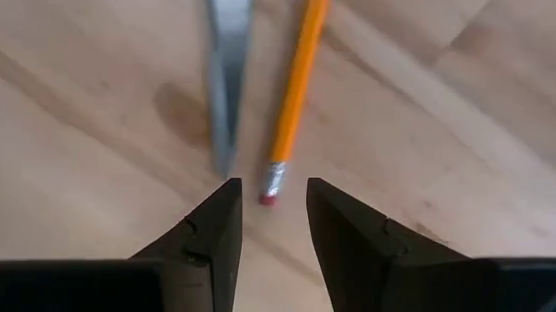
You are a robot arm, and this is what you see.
Is the scissors at pixel [237, 2] at a distance of more than 16 centimeters from the gripper's fingertips, in a straight line? Return a boolean.

false

in the photo, does the scissors at pixel [237, 2] have to go down or up to get to the orange pencil at pixel [303, 69]?

down

